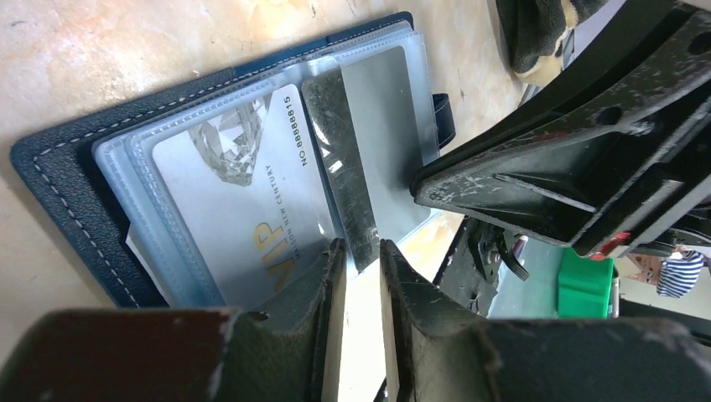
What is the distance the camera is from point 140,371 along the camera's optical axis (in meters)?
0.03

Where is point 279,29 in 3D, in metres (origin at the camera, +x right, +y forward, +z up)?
(-0.028, 0.124, 0.059)

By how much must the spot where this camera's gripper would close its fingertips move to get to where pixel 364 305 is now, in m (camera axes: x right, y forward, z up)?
(0.001, 0.041, -0.035)

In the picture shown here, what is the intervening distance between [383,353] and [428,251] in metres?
0.07

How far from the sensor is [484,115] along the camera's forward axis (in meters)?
0.29

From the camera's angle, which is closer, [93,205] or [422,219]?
[93,205]

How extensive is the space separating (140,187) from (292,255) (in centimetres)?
5.6

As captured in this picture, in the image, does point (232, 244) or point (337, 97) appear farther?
point (337, 97)

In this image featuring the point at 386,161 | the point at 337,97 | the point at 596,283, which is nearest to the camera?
the point at 337,97

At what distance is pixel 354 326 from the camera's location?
7.28 inches

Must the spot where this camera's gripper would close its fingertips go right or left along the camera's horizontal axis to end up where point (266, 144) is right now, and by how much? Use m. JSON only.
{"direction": "left", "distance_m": 0.030}

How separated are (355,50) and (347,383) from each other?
16.1cm

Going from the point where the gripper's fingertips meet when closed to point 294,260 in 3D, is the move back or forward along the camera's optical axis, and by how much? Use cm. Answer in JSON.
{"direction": "back", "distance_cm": 1.8}

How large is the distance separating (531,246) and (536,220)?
330 millimetres

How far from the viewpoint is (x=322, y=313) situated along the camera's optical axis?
3.99 inches

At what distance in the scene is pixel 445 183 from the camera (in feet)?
0.51

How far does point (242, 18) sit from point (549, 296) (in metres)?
0.68

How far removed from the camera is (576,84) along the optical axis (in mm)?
148

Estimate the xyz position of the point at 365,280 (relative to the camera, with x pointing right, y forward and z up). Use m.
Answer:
(0.002, 0.184, -0.040)

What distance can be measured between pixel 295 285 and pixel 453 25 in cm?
19.8

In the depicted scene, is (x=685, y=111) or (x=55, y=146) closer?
(x=55, y=146)

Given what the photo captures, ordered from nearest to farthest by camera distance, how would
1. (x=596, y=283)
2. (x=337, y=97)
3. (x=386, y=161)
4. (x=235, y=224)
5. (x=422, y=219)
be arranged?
1. (x=235, y=224)
2. (x=337, y=97)
3. (x=386, y=161)
4. (x=422, y=219)
5. (x=596, y=283)

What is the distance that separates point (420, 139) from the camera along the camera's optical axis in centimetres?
17.5

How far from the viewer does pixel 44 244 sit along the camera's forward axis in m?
0.08

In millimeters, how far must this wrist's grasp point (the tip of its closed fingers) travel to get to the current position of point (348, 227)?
11

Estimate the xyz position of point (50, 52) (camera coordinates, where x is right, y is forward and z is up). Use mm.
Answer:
(-68, 78, 32)

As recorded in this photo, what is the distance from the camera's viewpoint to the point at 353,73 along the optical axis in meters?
0.14
